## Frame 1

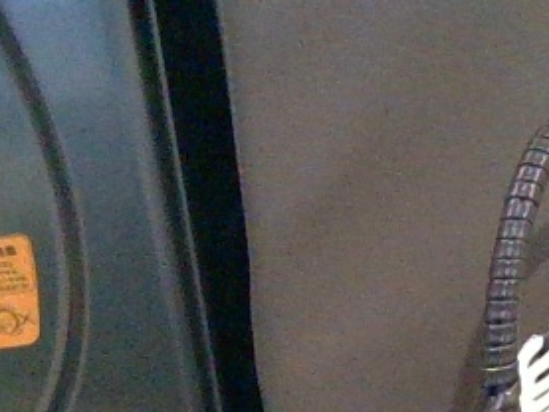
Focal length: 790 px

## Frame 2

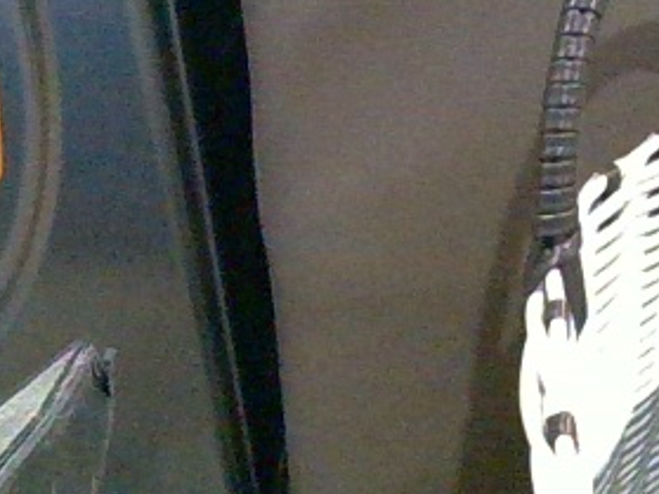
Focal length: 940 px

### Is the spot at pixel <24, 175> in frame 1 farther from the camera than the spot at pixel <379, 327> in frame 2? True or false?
False

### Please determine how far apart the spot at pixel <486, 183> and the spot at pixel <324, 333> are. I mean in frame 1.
4.2 inches

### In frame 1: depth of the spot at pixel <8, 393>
15.0 inches

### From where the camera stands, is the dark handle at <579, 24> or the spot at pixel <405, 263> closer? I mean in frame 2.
The dark handle at <579, 24>

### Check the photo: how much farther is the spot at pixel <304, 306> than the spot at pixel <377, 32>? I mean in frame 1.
2.2 inches

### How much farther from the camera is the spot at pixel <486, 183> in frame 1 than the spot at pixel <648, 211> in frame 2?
2.5 inches

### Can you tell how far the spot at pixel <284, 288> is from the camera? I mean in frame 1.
14.4 inches

